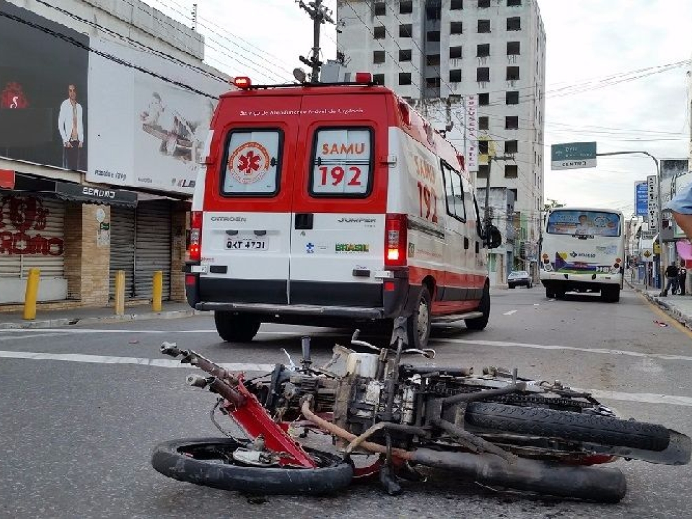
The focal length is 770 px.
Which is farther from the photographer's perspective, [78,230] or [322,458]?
[78,230]

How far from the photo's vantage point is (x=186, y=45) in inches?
863

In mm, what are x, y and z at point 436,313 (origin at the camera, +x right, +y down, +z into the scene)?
(1122, 674, 9538)

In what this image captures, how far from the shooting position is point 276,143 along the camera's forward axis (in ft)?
26.9

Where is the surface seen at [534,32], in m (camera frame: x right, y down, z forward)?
(19.36, -23.32, 78.61)

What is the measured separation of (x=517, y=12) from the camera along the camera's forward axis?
2974 inches

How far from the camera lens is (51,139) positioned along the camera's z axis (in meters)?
16.2

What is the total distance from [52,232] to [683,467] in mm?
16217

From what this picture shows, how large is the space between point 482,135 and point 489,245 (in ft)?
220

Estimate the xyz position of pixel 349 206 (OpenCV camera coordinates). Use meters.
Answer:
(0.03, -0.55, 7.92)

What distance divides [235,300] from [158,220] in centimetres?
1414

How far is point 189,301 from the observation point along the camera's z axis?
8.26 metres

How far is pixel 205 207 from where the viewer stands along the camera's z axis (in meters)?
8.27

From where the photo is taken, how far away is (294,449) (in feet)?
10.5

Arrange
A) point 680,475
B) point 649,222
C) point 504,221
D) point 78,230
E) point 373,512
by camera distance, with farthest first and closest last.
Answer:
point 504,221, point 649,222, point 78,230, point 680,475, point 373,512

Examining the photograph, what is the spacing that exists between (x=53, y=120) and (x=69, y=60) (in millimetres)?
1520

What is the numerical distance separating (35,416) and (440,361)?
4.28 meters

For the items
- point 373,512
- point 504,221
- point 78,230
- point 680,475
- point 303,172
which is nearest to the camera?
point 373,512

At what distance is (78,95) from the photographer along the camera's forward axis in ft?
55.7

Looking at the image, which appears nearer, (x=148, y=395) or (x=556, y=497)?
(x=556, y=497)

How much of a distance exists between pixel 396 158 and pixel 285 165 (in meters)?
1.19

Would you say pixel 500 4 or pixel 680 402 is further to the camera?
pixel 500 4

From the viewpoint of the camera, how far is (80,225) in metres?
17.9
